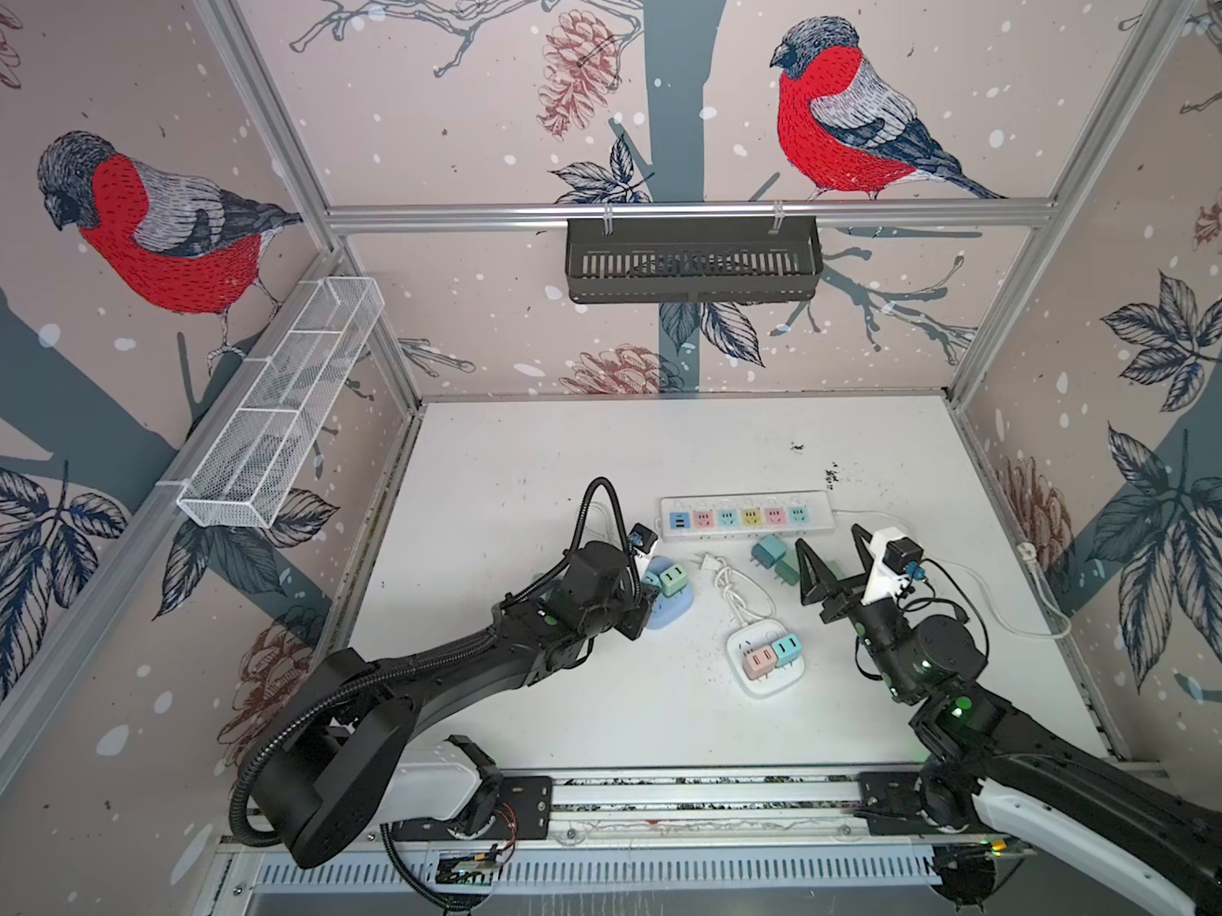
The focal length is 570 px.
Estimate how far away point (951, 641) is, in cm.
57.5
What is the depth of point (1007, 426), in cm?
110.4
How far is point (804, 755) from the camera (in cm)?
79.4
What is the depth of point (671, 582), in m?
0.881
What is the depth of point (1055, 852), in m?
0.575
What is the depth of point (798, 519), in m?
1.003
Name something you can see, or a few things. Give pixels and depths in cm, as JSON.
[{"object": "pink charger plug", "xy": [760, 663], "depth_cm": 79.9}, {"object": "dark teal charger plug", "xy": [769, 552], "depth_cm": 96.4}]
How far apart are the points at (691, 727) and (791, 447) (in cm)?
56.1
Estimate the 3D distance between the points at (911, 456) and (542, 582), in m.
0.790
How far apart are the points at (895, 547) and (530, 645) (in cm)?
40.2
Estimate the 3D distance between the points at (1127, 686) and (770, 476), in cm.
61.0
